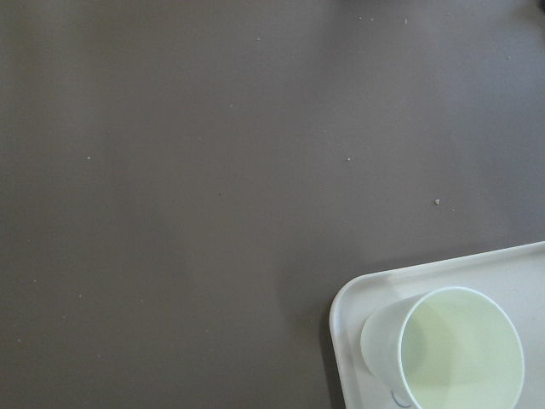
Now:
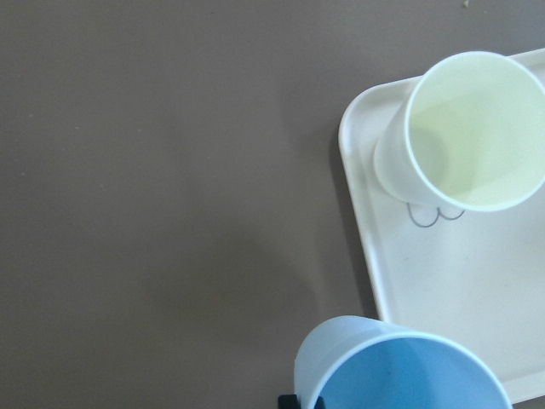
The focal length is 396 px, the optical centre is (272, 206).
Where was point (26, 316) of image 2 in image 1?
out of view
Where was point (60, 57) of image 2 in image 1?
[76, 226]
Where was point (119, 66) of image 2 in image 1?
[132, 239]
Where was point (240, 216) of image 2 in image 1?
[234, 392]
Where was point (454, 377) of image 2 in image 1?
out of view
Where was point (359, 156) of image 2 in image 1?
[347, 336]
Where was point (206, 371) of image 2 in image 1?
out of view
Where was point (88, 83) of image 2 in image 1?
[100, 253]
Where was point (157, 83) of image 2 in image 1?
[167, 256]
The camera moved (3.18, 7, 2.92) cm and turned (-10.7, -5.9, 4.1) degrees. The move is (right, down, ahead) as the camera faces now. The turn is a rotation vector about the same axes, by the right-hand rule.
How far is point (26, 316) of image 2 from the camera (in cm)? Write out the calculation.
Same point in image 1: out of view, so can't triangulate
Depth ≈ 25.4 cm
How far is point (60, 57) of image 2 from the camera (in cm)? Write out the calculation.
Same point in image 1: (76, 226)
Lens distortion: small
With the camera's turn undone = (76, 226) rotated by (10.7, 5.9, -4.1) degrees = (123, 165)
Disparity in y = 165 - 57 = 108 px
Pixels from centre = 165 - 206 = -41 px
Depth = (focal length × move down - pixels from centre × move ahead) / disparity = (396 × 7 - (-41) × 2.92) / 108 = (2772 - (-119.72)) / 108 = 2891.72 / 108 = 26.8 cm
